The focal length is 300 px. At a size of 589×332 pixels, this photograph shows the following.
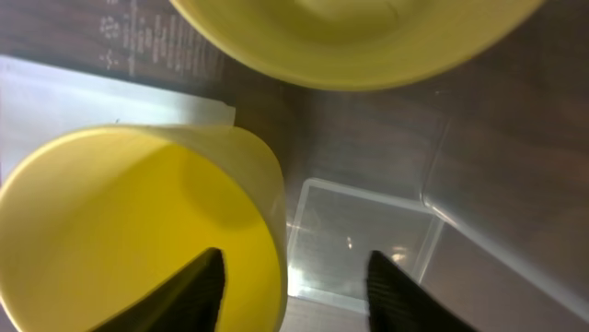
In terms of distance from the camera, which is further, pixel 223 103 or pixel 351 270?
pixel 351 270

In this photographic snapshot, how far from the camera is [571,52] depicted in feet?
0.454

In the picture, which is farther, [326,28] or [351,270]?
[351,270]

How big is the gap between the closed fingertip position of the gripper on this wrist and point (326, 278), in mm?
87

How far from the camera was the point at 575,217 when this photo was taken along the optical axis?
6.23 inches

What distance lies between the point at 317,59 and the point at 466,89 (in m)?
0.088

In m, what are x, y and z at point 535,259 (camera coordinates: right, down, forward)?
(0.136, 0.053, 0.165)

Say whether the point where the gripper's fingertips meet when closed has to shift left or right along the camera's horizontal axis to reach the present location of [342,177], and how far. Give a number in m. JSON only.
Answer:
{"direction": "right", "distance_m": 0.027}

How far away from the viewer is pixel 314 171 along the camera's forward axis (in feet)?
0.518

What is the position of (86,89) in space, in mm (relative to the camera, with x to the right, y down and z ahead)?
(-106, -38, 152)

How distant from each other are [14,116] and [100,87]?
0.053 metres

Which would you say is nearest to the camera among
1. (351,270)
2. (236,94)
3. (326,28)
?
(326,28)

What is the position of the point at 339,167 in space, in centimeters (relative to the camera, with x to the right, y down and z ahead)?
(2.5, 0.1, 15.7)

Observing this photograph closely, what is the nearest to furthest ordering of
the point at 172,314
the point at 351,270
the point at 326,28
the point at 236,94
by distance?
the point at 172,314 → the point at 326,28 → the point at 236,94 → the point at 351,270

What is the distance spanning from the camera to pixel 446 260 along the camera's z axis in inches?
6.61

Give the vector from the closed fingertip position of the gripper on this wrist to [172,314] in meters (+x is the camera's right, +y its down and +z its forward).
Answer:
(-0.026, -0.002, -0.030)

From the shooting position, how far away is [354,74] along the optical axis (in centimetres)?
8.7

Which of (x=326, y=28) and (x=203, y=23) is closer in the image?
(x=203, y=23)

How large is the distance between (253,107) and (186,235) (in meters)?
0.073

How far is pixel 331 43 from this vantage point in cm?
12.4

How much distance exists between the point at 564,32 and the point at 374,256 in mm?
142

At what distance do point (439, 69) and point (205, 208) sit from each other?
0.128 metres

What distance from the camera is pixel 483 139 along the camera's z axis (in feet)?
0.493

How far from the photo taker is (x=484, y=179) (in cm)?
15.5

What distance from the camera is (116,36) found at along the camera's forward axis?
5.69 inches

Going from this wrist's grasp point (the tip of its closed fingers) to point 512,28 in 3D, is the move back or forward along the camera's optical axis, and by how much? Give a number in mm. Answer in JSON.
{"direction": "back", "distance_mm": 21}

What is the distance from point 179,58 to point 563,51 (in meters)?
0.182
